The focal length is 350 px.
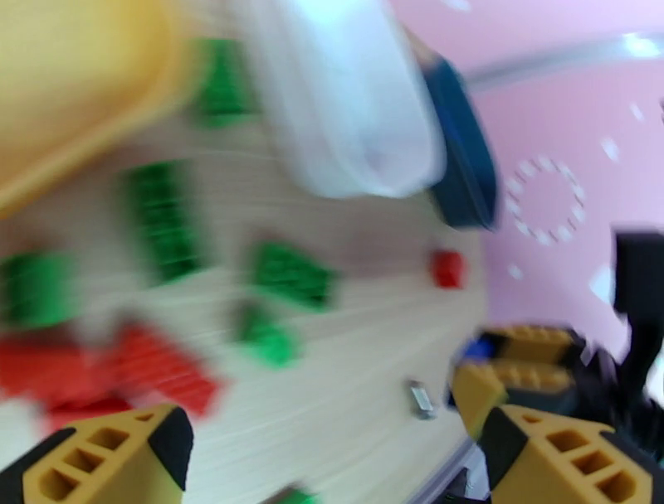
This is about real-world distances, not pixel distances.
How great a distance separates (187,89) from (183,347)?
0.545 ft

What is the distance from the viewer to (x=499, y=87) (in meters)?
0.630

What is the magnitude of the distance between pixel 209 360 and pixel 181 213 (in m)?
0.090

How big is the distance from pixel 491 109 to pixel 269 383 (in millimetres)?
704

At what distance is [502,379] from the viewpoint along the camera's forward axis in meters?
0.149

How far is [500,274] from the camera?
0.660 metres

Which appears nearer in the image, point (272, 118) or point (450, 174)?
point (272, 118)

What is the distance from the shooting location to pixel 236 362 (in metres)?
0.212

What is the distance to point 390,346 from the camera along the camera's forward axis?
341 millimetres

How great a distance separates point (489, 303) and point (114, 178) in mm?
694

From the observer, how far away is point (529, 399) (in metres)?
0.129

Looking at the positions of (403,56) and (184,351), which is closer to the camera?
(184,351)

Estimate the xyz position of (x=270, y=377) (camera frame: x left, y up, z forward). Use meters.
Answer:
(0.044, -0.082, 0.231)

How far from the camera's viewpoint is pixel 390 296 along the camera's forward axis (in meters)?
0.349

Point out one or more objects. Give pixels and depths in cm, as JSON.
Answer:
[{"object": "yellow tub", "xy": [74, 91], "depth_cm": 13.4}]

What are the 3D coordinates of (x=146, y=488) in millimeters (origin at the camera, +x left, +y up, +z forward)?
(44, -53, 58)

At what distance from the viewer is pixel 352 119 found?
329mm

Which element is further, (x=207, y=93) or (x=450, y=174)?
(x=450, y=174)
